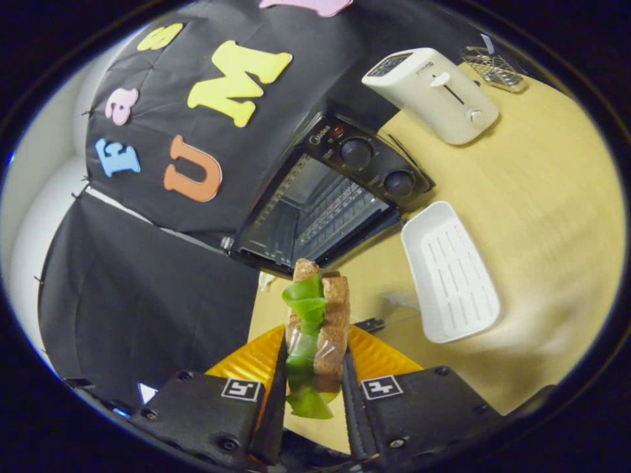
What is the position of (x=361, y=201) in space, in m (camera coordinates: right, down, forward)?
(0.081, -0.070, 0.363)

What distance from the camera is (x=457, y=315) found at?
0.160m

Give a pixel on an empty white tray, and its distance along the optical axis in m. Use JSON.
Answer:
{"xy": [451, 272], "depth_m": 0.189}

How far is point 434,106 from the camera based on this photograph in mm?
191

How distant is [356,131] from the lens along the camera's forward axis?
20.0 cm

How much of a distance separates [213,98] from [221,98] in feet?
0.098

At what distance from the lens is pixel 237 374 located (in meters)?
0.071

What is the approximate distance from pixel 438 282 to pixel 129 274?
51.21 inches

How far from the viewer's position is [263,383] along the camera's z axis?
0.216 feet

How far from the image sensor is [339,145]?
21.5 cm

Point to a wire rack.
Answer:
(490,62)

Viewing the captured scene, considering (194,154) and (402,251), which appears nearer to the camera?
(402,251)

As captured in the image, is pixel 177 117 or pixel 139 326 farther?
pixel 139 326

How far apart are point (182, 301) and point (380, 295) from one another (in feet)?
3.488

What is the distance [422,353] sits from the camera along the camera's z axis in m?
0.168

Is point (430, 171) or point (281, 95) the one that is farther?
point (281, 95)

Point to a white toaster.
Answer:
[434, 92]

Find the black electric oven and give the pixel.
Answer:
[328, 197]

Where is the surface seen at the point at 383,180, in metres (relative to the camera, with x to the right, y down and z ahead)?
(0.087, -0.081, 0.251)

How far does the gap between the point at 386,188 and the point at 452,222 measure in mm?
100

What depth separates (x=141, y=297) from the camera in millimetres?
841
